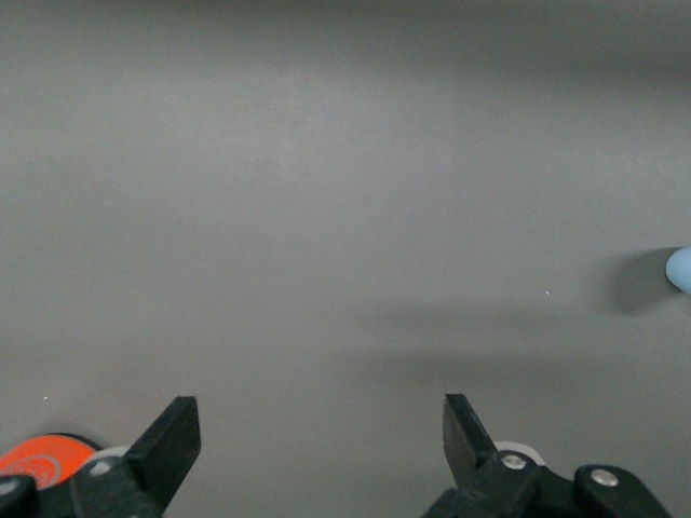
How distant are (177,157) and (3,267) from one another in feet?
0.975

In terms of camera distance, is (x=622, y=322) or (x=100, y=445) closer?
(x=622, y=322)

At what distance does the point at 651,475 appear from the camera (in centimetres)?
58.1

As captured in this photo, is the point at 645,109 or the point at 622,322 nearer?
the point at 645,109

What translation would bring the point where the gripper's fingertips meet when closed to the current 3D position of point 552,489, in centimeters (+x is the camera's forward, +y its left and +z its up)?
(-6.3, -6.0, 0.7)

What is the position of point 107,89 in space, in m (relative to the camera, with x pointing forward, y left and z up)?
(0.542, 0.315, 0.228)

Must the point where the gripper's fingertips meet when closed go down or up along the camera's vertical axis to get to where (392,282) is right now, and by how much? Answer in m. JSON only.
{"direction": "up", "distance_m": 0.037}

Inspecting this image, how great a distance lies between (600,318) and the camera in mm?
555

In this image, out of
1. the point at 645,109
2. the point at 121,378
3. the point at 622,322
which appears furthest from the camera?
the point at 121,378

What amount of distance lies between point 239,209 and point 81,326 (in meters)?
0.285

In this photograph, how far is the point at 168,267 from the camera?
0.571 m

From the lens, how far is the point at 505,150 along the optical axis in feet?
1.742

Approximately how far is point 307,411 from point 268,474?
4.53 inches

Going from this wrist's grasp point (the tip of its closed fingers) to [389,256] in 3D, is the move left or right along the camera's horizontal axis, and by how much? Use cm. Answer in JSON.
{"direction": "right", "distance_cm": 6.4}

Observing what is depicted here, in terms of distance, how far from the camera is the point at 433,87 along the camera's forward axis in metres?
0.524

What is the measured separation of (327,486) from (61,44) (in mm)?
700

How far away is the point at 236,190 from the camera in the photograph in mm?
553

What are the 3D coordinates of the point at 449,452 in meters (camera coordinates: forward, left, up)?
(0.144, -0.035, -0.066)

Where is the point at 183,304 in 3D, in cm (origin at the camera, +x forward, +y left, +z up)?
(57.7, 22.9, -5.7)

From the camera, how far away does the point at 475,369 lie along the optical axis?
57.2 cm

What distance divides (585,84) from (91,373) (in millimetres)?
772

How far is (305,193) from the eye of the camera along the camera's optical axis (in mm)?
549

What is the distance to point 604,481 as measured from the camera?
9.5 centimetres

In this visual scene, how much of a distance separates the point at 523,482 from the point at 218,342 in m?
0.537

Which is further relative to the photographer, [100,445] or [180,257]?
[100,445]

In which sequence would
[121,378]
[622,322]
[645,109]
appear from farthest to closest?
1. [121,378]
2. [622,322]
3. [645,109]

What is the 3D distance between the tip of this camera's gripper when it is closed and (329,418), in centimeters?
45.5
